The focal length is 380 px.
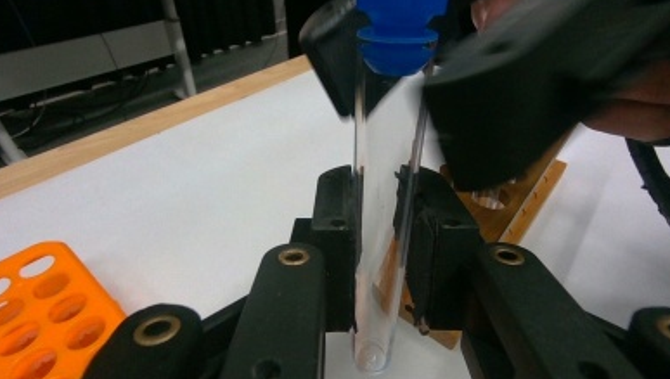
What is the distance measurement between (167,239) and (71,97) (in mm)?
2103

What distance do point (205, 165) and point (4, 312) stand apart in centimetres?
21.2

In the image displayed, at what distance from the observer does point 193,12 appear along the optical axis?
218.2 centimetres

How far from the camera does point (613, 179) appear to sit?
0.370 m

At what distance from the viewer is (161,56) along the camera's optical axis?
5.712 ft

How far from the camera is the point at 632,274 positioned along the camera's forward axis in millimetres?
277

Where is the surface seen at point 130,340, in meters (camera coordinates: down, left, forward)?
(0.022, 0.030, 0.056)

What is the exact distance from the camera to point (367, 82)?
65mm

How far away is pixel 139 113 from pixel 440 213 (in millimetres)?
2045

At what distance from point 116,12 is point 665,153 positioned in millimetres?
2138

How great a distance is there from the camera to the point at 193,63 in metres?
2.326

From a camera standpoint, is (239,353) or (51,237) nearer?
(239,353)

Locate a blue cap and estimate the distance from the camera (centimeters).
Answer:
(402, 12), 5.7 centimeters

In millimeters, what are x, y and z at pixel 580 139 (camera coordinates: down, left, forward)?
(-59, -287, 429)

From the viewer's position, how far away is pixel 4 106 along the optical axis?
173.9 centimetres

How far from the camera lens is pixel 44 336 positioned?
0.189 meters

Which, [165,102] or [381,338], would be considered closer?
[381,338]

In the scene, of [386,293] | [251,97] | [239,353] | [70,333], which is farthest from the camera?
[251,97]
